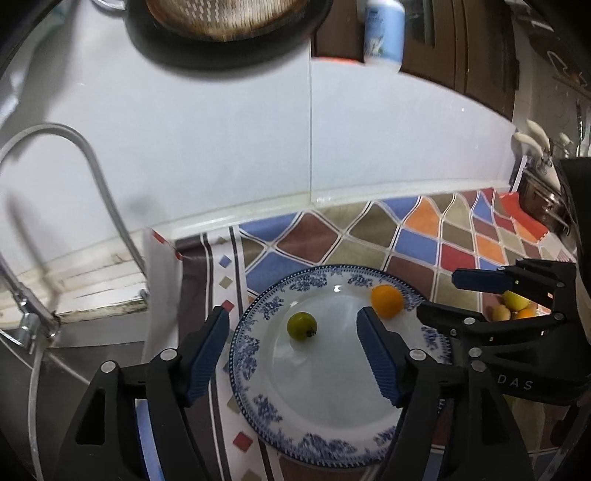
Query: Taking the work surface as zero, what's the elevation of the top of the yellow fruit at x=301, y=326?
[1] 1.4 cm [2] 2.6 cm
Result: [2]
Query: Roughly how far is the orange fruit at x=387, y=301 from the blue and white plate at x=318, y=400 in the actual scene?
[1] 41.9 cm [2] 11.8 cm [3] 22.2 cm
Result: [2]
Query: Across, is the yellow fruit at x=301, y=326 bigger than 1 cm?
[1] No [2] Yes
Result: [2]
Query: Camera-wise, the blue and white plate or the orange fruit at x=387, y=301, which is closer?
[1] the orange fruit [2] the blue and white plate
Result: [2]
